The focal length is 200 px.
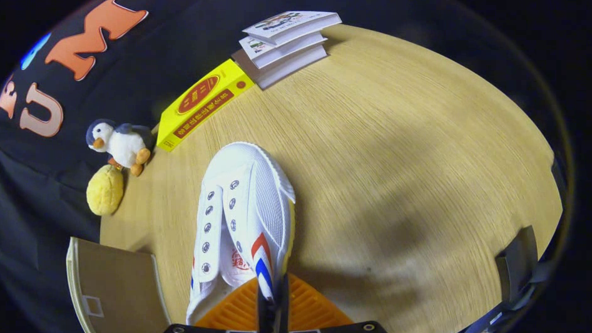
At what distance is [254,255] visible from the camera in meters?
0.12

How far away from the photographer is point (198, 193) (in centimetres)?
30.2

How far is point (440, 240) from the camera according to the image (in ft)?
0.48

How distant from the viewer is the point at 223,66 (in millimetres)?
444

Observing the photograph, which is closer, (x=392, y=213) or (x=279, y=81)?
(x=392, y=213)

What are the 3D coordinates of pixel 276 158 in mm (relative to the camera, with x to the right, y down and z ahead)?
(-26, -13, 270)

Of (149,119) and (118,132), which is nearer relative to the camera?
(118,132)

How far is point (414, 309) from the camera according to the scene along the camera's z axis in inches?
4.73

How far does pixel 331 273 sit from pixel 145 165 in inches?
20.96

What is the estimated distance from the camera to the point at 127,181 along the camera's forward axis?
46.3 cm

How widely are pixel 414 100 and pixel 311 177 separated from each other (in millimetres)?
184

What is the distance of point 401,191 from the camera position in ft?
0.61

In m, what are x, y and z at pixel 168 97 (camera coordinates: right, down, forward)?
(-0.407, -0.280, 0.555)

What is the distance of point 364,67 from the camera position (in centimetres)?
28.6

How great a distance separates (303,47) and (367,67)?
11.8 centimetres

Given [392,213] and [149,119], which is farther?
[149,119]

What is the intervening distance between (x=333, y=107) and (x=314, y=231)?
188 millimetres

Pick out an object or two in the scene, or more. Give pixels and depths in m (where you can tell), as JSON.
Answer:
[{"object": "yellow box", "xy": [203, 107], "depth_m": 0.379}, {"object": "white shoe", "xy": [241, 216]}, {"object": "tan flat panel", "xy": [116, 295], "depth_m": 0.145}, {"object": "plush penguin", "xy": [122, 144], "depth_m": 0.400}, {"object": "wooden table", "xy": [397, 166], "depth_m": 0.199}, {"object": "yellow plush ball", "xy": [105, 189], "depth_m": 0.399}]
